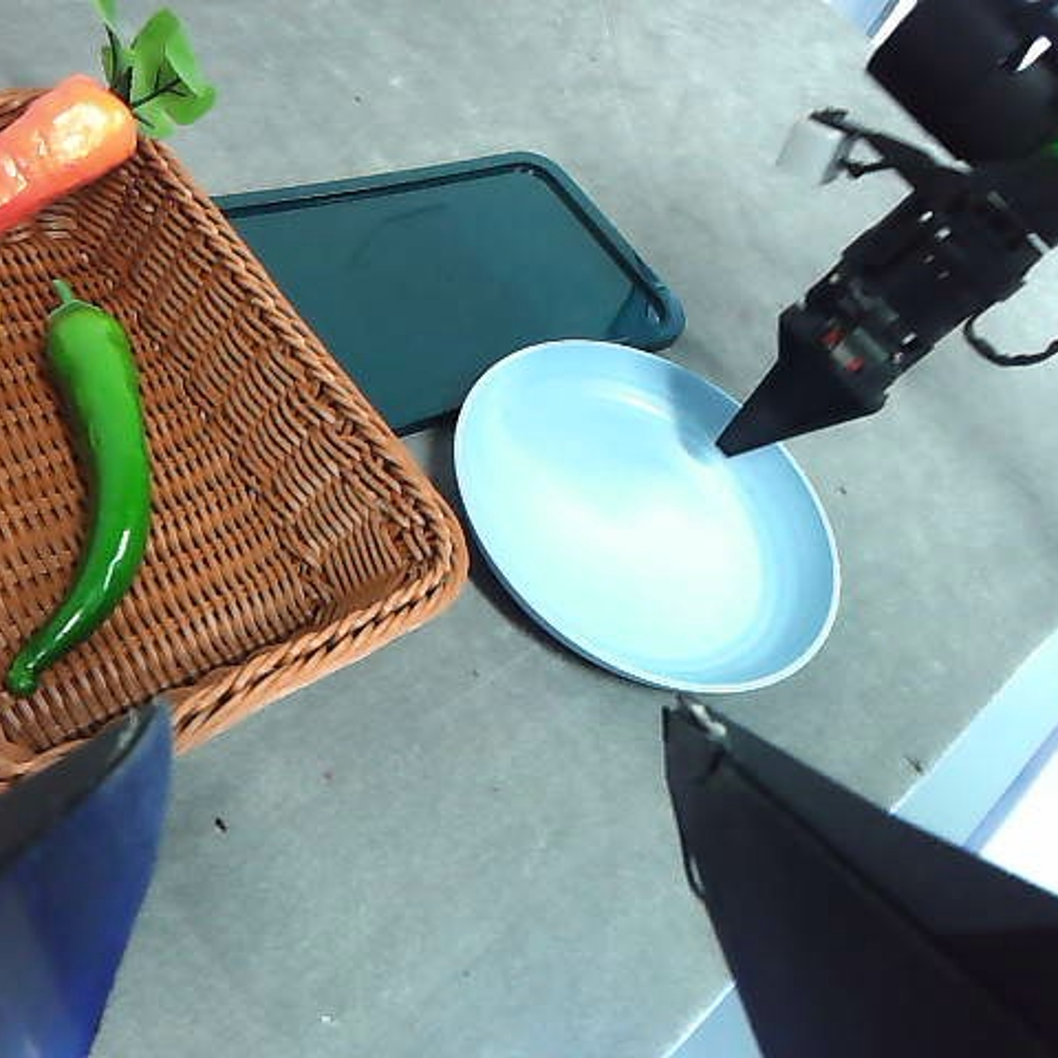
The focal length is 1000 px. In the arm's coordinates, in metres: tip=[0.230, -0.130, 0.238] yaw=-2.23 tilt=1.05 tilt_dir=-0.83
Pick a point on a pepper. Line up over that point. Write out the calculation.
Pepper: at (100, 472)
Spot straight below the gripper: below the picture
Offset right in the picture ≈ -0.070 m
Offset up in the picture ≈ 0.187 m
Picture right, in the arm's axes = (cos(yaw), sin(yaw)) = (cos(-2.23), sin(-2.23)) = (-0.612, -0.790)
Picture up, in the arm's axes = (-sin(yaw), cos(yaw)) = (0.790, -0.612)
Move = offset right * picture right + offset up * picture up = -0.070 * (-0.612, -0.790) + 0.187 * (0.790, -0.612) = (0.191, -0.059) m
New position = tip + move = (0.230, -0.130) + (0.191, -0.059) = (0.421, -0.189) m
Distance to move = sqrt(0.191^2 + (-0.059)^2) = 0.200 m
Already lined up (within 0.02 m)? 0.200 >= 0.02, so no
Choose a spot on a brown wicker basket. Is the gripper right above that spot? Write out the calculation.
Brown wicker basket: at (298, 532)
Spot straight below the gripper: below the picture
Offset right in the picture ≈ 0.008 m
Offset up in the picture ≈ 0.192 m
Picture right, in the arm's axes = (cos(yaw), sin(yaw)) = (cos(-2.23), sin(-2.23)) = (-0.612, -0.790)
Picture up, in the arm's axes = (-sin(yaw), cos(yaw)) = (0.790, -0.612)
Move = offset right * picture right + offset up * picture up = 0.008 * (-0.612, -0.790) + 0.192 * (0.790, -0.612) = (0.147, -0.124) m
New position = tip + move = (0.230, -0.130) + (0.147, -0.124) = (0.377, -0.254) m
Distance to move = sqrt(0.147^2 + (-0.124)^2) = 0.192 m
Lined up (within 0.02 m)? 0.192 >= 0.02, so no
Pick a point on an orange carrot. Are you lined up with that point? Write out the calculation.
Orange carrot: at (34, 162)
Spot straight below the gripper: below the picture
Offset right in the picture ≈ -0.120 m
Offset up in the picture ≈ 0.310 m
Picture right, in the arm's axes = (cos(yaw), sin(yaw)) = (cos(-2.23), sin(-2.23)) = (-0.612, -0.790)
Picture up, in the arm's axes = (-sin(yaw), cos(yaw)) = (0.790, -0.612)
Move = offset right * picture right + offset up * picture up = -0.120 * (-0.612, -0.790) + 0.310 * (0.790, -0.612) = (0.318, -0.095) m
New position = tip + move = (0.230, -0.130) + (0.318, -0.095) = (0.548, -0.225) m
Distance to move = sqrt(0.318^2 + (-0.095)^2) = 0.332 m
Lined up (within 0.02 m)? 0.332 >= 0.02, so no
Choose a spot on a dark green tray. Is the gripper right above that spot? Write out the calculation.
Dark green tray: at (439, 274)
Spot straight below the gripper: below the picture
Offset right in the picture ≈ 0.073 m
Offset up in the picture ≈ 0.386 m
Picture right, in the arm's axes = (cos(yaw), sin(yaw)) = (cos(-2.23), sin(-2.23)) = (-0.612, -0.790)
Picture up, in the arm's axes = (-sin(yaw), cos(yaw)) = (0.790, -0.612)
Move = offset right * picture right + offset up * picture up = 0.073 * (-0.612, -0.790) + 0.386 * (0.790, -0.612) = (0.260, -0.294) m
New position = tip + move = (0.230, -0.130) + (0.260, -0.294) = (0.490, -0.424) m
Distance to move = sqrt(0.260^2 + (-0.294)^2) = 0.392 m
Lined up (within 0.02 m)? 0.392 >= 0.02, so no
